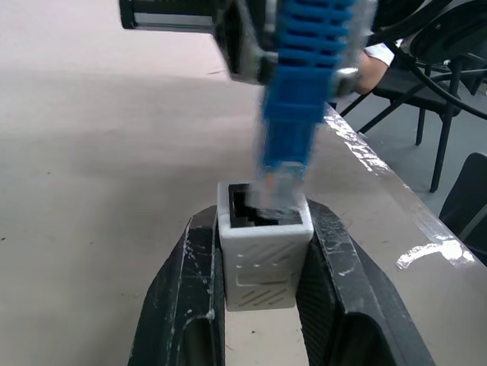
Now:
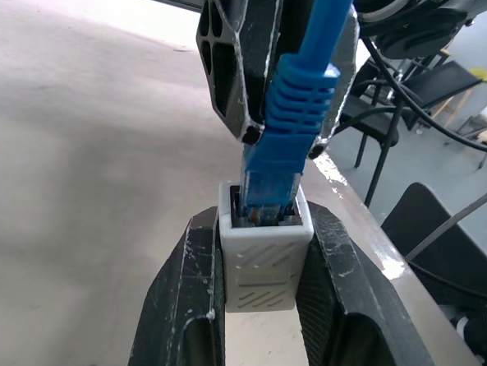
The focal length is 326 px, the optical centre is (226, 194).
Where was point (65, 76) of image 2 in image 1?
[115, 91]
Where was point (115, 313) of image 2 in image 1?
hidden
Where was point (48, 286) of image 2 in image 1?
[128, 254]
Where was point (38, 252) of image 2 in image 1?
[117, 230]
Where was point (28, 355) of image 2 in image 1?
[122, 303]
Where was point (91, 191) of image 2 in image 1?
[150, 179]
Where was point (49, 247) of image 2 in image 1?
[125, 226]
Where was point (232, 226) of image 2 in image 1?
on the gripper
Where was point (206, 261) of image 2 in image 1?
on the gripper
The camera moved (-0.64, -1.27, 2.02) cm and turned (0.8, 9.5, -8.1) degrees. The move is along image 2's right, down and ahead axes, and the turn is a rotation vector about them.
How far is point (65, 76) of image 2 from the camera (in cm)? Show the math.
Same point in image 1: (115, 91)
Lens distortion: small
Without the rotation = (115, 91) rotated by (-0.8, -9.5, 8.1) degrees = (68, 69)
Parallax in y = 69 − 76 = -7 px, too small to triangulate
Depth ≈ 22.8 cm
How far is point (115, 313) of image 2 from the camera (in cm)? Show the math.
Same point in image 1: hidden, so can't triangulate
Depth ≈ 12.0 cm
